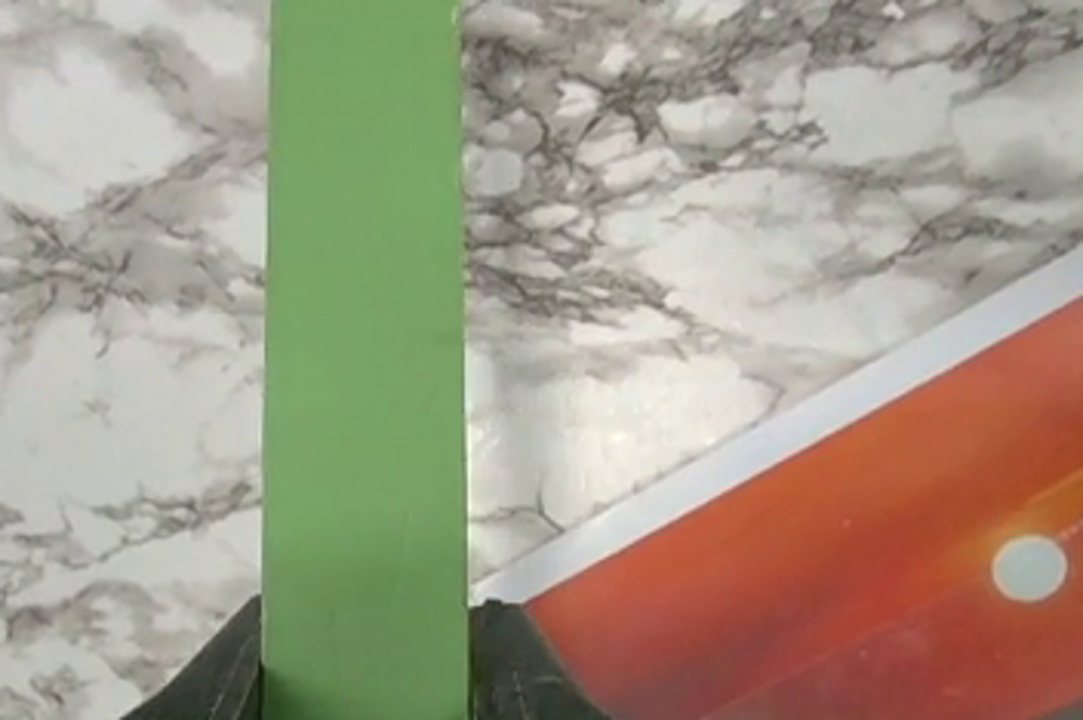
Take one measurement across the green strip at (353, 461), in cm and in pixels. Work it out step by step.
Actual size ~ 1.9 cm
Opposite edges: (266, 461), (463, 461)
Size in pixels = 463 - 266 = 197 px
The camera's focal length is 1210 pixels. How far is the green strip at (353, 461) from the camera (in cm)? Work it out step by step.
Depth = focal length * actual size / size in pixels = 1210 * 1.9 / 197 = 11.7 cm
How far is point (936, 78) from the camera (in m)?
0.475
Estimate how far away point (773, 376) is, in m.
0.488
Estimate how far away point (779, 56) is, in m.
0.494
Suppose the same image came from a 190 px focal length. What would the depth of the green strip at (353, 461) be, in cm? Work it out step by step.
Depth = focal length * actual size / size in pixels = 190 * 1.9 / 197 = 1.8 cm
